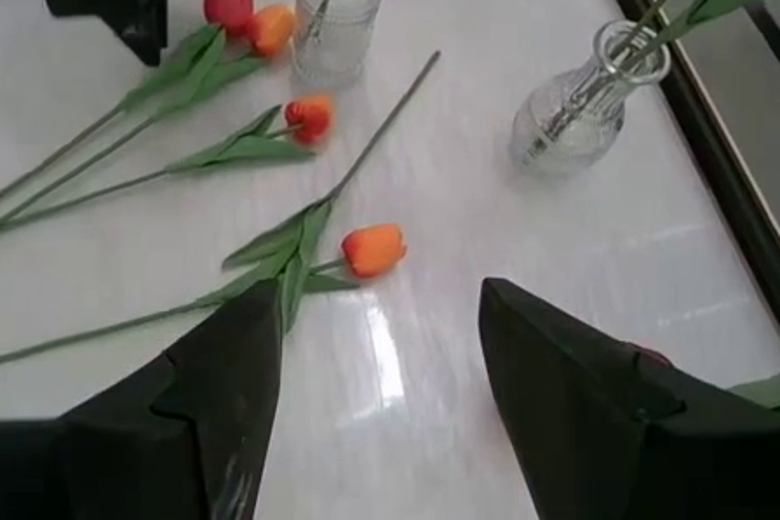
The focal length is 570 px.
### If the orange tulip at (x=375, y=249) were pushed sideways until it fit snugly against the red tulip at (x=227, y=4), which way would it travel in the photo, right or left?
Left.

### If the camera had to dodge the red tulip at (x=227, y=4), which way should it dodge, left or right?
Right.

